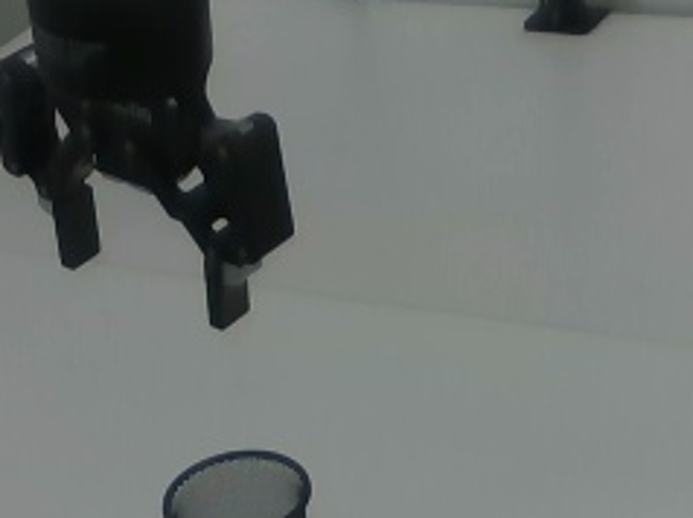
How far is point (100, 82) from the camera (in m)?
0.718
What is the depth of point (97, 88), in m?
0.720
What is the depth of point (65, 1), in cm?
70.2
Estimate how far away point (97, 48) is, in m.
0.708
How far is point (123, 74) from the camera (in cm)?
71.5
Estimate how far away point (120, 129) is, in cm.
76.0
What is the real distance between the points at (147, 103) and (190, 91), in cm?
2.0
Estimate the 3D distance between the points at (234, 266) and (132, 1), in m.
0.127
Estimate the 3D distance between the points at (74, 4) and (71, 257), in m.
0.164
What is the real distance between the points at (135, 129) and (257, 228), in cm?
6.8
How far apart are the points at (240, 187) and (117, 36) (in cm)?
7.9
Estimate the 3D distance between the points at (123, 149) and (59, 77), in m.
0.044
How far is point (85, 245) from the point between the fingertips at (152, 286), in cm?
4.4
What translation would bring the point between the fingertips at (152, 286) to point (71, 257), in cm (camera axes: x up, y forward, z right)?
1.4, 1.3, -4.0
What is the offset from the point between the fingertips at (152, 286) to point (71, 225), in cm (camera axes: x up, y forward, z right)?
2.9, 0.5, -3.9
